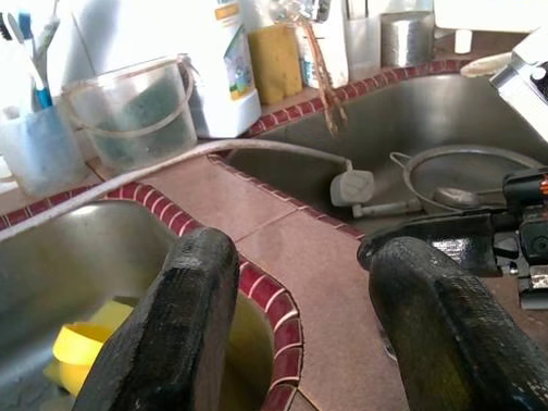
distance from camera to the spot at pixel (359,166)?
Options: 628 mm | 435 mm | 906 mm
628 mm
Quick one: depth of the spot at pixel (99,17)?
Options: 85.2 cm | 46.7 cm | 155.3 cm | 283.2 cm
46.7 cm
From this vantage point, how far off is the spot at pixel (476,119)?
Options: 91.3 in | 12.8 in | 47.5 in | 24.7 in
24.7 in
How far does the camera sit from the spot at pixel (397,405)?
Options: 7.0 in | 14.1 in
7.0 in
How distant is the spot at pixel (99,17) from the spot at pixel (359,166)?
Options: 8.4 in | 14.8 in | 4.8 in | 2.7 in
14.8 in
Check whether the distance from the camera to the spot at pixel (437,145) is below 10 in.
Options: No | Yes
No
